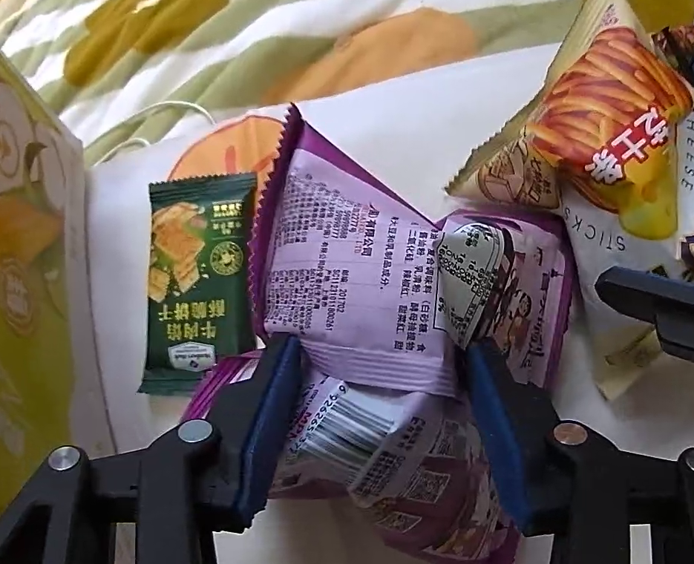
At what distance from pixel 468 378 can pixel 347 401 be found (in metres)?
0.030

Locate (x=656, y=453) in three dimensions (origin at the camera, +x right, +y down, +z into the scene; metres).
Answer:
(0.123, 0.075, 0.146)

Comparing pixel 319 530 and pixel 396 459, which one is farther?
pixel 319 530

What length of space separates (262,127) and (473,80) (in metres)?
0.107

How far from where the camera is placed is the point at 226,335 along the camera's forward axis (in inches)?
6.75

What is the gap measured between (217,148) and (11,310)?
0.398ft

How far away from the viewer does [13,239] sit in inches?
5.28

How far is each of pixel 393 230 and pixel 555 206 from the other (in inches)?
2.64

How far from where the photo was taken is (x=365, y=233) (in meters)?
0.114

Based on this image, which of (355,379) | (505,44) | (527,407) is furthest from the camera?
(505,44)

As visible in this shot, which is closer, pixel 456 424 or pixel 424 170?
pixel 456 424

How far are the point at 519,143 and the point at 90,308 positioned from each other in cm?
19.2

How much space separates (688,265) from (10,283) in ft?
0.732

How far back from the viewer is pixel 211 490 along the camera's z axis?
0.069 metres

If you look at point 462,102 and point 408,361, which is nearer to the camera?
point 408,361

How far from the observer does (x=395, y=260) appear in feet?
0.360

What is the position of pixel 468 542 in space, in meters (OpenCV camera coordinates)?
(0.035, 0.080, 0.119)

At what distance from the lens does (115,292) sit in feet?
0.618

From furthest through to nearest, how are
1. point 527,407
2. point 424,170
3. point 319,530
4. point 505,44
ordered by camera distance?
point 505,44
point 424,170
point 319,530
point 527,407

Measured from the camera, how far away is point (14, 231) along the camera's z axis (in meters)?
0.135

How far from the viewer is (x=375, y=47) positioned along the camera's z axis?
0.438m

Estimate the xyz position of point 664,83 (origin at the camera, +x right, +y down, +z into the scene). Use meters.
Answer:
(0.104, -0.063, 0.113)

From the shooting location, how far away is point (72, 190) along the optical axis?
0.618ft
